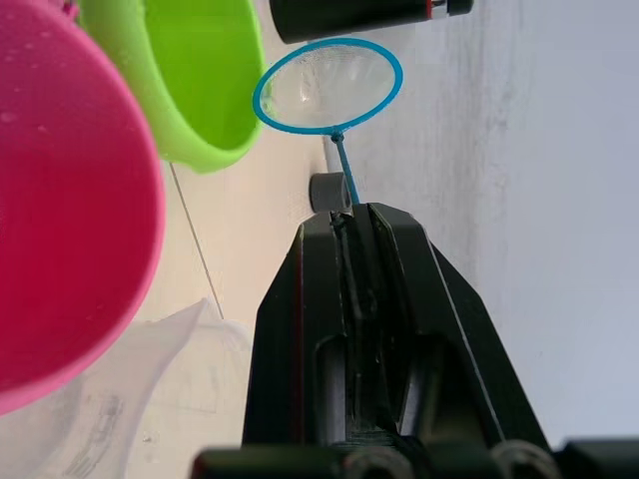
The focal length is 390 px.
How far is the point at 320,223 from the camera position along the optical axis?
7.9 centimetres

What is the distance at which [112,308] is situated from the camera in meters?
0.14

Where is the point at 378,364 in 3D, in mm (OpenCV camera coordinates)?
(10, 21, 65)

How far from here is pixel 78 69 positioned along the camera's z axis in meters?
0.13

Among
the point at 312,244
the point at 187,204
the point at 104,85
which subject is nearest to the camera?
the point at 312,244

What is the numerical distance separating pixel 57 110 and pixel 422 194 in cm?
64.8

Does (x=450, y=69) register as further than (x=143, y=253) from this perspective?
Yes

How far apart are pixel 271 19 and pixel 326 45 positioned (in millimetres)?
280

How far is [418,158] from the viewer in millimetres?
697

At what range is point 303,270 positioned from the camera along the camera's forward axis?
66 millimetres

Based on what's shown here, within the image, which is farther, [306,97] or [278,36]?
[278,36]

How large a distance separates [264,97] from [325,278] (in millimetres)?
168

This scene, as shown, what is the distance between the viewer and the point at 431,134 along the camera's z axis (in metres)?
0.67

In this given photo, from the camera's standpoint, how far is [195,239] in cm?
31.8

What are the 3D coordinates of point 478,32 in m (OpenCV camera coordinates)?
(0.239, -0.306, 0.582)

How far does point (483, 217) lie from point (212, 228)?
533 millimetres

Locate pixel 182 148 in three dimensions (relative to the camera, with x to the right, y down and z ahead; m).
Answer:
(-0.071, -0.046, 0.203)

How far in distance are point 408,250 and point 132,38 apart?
0.16 meters

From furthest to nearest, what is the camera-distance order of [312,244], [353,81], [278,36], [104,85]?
1. [278,36]
2. [353,81]
3. [104,85]
4. [312,244]

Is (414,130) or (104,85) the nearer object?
(104,85)

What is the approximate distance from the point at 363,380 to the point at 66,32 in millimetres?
140

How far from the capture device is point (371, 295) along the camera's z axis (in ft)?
0.21

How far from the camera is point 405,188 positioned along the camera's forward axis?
2.387 ft
